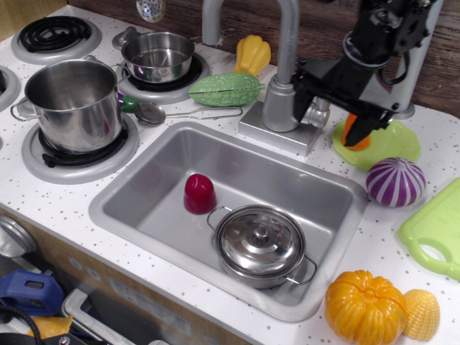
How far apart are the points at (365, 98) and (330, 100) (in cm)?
3.8
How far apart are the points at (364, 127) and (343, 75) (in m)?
0.06
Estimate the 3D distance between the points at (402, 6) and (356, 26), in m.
0.05
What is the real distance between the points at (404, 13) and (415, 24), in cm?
2.5
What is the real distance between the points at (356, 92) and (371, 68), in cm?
3.1
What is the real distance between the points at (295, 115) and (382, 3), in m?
0.17
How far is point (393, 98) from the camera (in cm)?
39.2
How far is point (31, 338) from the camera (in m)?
0.26
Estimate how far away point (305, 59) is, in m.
0.40
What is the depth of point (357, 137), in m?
0.42
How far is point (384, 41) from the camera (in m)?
0.33
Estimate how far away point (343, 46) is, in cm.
35.5
